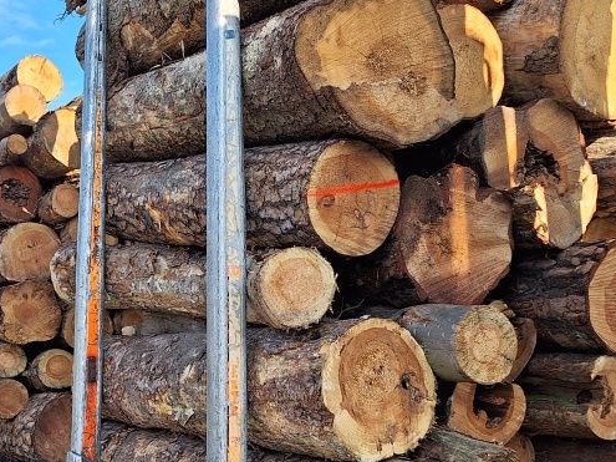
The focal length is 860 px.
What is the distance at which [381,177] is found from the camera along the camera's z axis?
282 centimetres

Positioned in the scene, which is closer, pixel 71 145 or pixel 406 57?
pixel 406 57

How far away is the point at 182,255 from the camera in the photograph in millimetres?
3318

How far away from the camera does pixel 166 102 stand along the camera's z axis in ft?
11.2

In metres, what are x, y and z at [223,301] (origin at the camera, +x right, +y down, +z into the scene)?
(-0.27, 0.23, 2.74)

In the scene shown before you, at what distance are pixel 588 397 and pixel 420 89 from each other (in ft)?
3.82

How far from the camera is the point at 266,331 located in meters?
2.77

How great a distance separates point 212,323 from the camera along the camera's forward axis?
9.04ft

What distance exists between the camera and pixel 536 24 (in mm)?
2980

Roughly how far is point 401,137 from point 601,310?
856mm

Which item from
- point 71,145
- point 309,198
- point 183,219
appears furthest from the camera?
point 71,145

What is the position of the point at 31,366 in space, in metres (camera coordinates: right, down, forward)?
(-1.76, 0.86, 5.36)

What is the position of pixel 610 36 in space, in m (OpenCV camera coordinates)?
(1.01, -0.65, 2.99)

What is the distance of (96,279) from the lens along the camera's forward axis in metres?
3.71

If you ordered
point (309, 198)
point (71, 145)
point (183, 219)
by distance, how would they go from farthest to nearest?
point (71, 145) > point (183, 219) > point (309, 198)

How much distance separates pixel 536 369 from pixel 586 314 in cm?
30

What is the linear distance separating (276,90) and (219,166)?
0.31m

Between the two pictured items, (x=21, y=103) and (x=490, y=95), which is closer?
(x=490, y=95)

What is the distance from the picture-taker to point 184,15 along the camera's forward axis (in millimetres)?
3370

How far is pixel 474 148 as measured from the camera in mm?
2906

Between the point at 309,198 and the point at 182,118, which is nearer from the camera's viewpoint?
the point at 309,198

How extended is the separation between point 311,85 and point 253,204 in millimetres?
442

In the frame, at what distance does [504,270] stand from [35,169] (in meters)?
3.75
